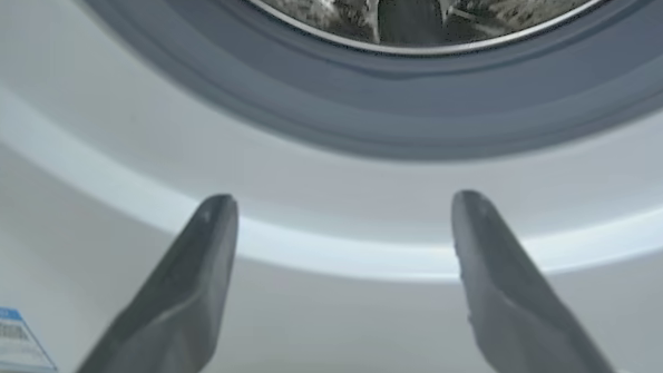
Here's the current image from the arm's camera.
### Q: distance between pixel (632, 253) and pixel (135, 95)? Answer in m. Round it. Use a full sentence.
The distance from pixel (632, 253) to pixel (135, 95) is 0.27 m.

### Camera distance of pixel (340, 223)? Answer in m. Round it. Use a full sentence.
In this image, the depth of pixel (340, 223) is roughly 0.32 m.

### How far away does pixel (409, 68) sit from the point where this was shot? Answer in m. Round it. Use a full sentence.
From the lens, pixel (409, 68) is about 0.32 m away.

### Checking: how far is pixel (632, 253) from my camera right now? Answer in m. Round it. Use a full sentence.
Along the camera's viewing axis, pixel (632, 253) is 0.30 m out.

### distance from camera to pixel (399, 288)? Answer in m. Round it. Use a full sentence.
The distance from the camera to pixel (399, 288) is 0.34 m.

### What's the camera depth reading for pixel (344, 219)? Answer in m. Round it. Use a full sentence.
Measured from the camera, pixel (344, 219) is 0.32 m away.

### How far is pixel (80, 188) from where the picture was taken? Answer in m. Round it. Use a full sentence.
The z-distance from the camera to pixel (80, 188) is 0.29 m.

